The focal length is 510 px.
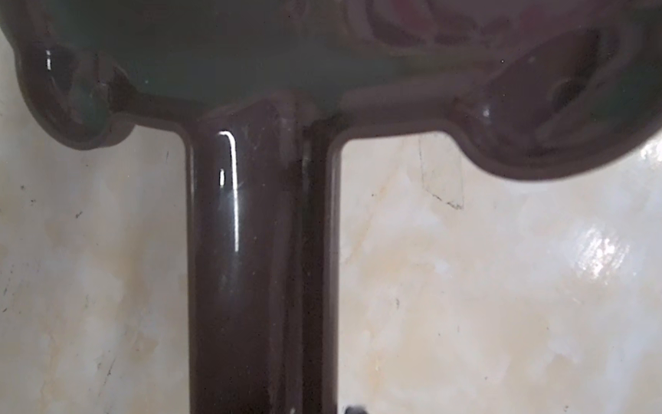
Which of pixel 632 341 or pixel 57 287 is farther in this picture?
pixel 57 287

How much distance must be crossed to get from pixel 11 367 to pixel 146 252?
0.076m

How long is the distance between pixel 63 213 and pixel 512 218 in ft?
0.497

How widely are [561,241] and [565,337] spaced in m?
0.029

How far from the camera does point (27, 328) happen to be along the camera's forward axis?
7.72 inches

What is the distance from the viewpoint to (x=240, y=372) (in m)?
0.100

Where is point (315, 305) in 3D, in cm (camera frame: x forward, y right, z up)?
(9.5, -0.3, -1.6)

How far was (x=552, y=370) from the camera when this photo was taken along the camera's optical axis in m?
0.167

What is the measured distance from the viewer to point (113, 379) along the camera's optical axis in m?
0.195

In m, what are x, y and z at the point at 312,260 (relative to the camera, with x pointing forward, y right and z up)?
(0.095, -0.003, -0.009)

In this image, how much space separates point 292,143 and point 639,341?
0.423 ft

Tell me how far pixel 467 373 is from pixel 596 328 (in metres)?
0.041

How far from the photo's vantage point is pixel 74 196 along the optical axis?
0.588ft

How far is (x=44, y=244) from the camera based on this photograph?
18.6cm

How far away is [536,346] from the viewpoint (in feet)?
0.543

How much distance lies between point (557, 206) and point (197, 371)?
11.0 cm

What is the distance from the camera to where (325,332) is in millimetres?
95

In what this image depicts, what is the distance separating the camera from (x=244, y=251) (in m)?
0.097

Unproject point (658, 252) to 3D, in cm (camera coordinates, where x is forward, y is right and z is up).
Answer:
(15.3, 9.5, -1.2)
